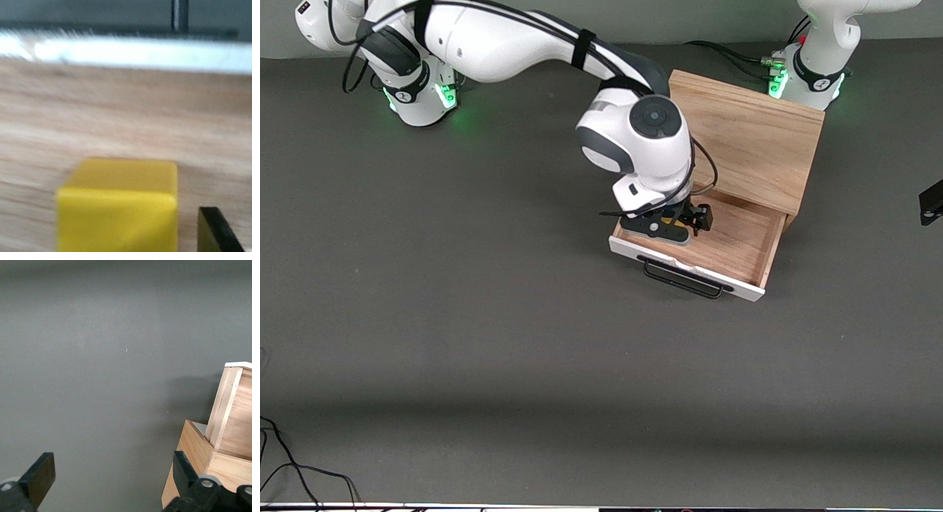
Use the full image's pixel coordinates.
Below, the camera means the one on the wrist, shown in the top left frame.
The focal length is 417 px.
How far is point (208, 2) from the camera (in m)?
0.30
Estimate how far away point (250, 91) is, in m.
0.20
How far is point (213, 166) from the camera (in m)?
0.20
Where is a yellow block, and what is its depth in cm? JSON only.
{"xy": [117, 232], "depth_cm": 15.6}
